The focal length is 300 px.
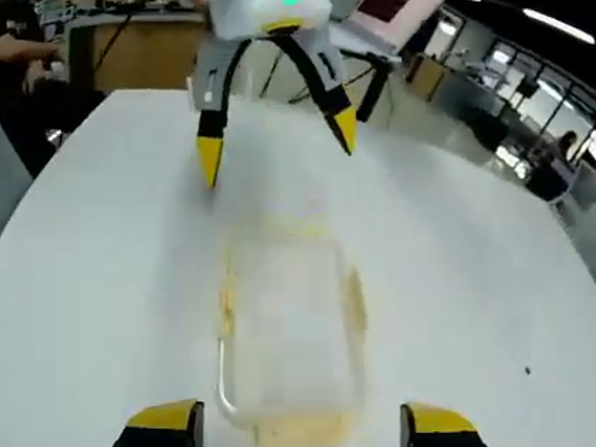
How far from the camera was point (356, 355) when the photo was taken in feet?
0.714

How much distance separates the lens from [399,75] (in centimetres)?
507.5

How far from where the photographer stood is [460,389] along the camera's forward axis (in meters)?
0.215

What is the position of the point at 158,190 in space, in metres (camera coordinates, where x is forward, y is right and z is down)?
(0.289, -0.144, -0.038)

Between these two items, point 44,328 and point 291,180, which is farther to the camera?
point 291,180

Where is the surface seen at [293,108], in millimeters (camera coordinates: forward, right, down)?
(530, -9, -214)

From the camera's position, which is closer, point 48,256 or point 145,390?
point 145,390

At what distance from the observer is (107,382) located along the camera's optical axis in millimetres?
150

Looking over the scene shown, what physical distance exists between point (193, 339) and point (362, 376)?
13.1cm

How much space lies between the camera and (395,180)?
437mm

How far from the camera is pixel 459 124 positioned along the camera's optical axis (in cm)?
416.9

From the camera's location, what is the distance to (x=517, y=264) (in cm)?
39.9

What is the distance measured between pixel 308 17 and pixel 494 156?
4676 mm

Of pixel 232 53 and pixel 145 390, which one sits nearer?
pixel 145 390

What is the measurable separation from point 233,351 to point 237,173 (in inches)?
8.21

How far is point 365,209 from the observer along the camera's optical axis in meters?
0.359

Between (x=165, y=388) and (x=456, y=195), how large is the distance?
51.3 centimetres
